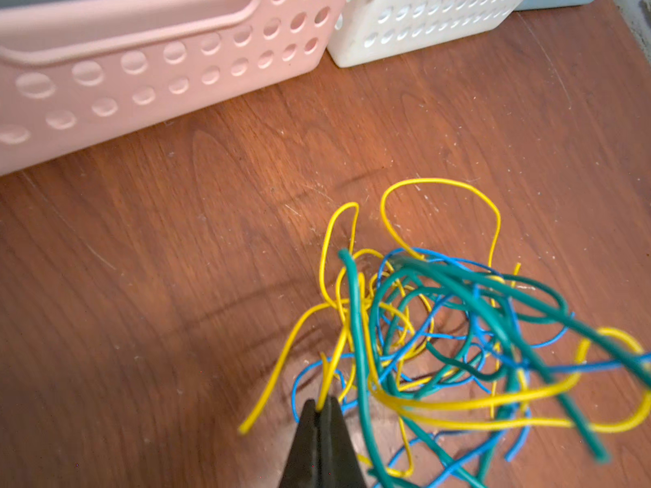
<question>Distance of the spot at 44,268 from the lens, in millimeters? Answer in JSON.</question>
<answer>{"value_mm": 106}</answer>
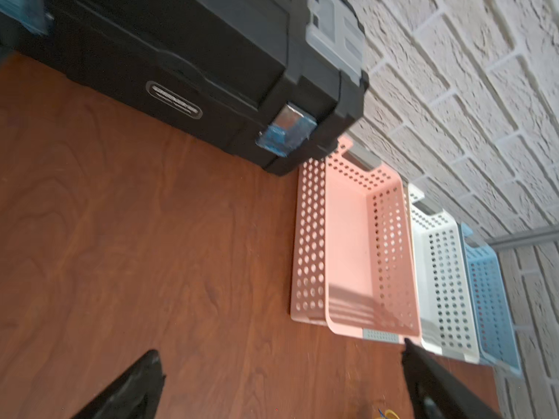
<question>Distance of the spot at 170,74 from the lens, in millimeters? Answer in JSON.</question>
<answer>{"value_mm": 259}</answer>
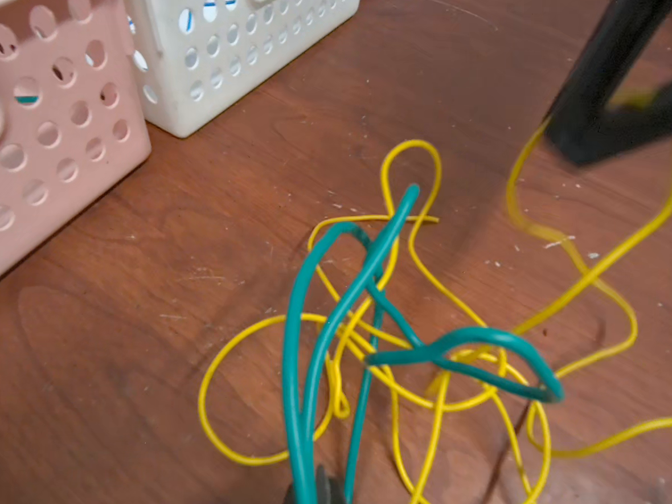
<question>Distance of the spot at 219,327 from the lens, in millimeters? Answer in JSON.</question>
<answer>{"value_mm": 142}</answer>
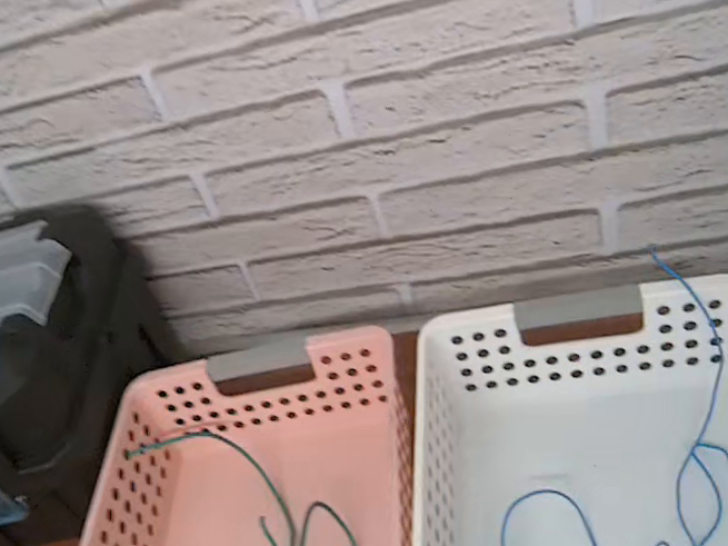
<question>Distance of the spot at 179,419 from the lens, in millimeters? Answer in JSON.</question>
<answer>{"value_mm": 584}</answer>
